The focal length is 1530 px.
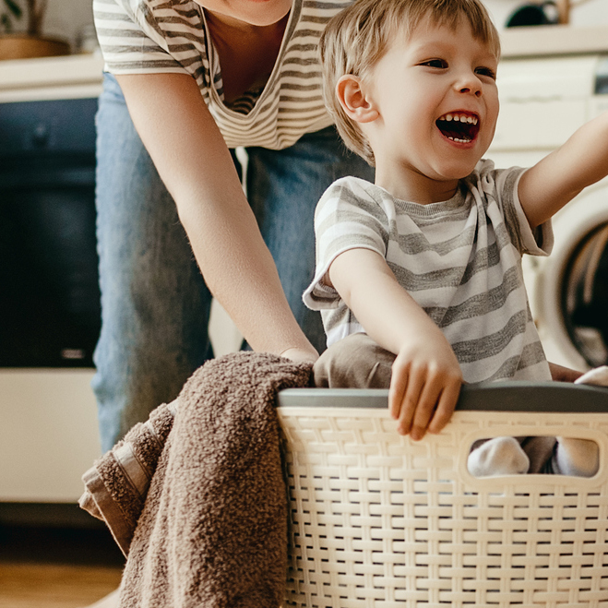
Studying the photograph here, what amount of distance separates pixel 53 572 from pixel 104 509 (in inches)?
51.9

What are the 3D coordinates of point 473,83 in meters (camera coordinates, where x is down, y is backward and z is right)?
(-0.17, -1.18, 0.13)

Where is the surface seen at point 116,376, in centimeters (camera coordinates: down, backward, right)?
(8, -172, -21)

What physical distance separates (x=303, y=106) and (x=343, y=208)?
368 millimetres

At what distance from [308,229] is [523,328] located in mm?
447

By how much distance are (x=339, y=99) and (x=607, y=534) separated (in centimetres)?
43

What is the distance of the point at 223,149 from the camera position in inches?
55.0

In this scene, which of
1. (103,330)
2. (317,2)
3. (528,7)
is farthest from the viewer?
(528,7)

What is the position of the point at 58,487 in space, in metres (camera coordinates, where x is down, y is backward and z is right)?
(0.30, -2.53, -0.40)

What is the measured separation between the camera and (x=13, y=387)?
2.56 metres

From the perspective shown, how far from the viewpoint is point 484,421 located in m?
1.00

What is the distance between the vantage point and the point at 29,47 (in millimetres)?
2868

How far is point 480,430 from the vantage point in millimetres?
1004

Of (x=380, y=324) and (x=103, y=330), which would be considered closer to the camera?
(x=380, y=324)

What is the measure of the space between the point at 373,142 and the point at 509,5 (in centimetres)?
164

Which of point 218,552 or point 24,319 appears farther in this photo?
point 24,319

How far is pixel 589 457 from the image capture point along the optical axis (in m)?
1.03

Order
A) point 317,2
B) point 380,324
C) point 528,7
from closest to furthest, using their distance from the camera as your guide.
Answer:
point 380,324
point 317,2
point 528,7

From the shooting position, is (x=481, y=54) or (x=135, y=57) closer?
(x=481, y=54)

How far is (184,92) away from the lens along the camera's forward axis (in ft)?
4.65

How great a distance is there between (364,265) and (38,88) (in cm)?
158

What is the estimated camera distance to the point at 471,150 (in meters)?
1.19

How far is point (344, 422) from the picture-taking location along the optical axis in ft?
3.40
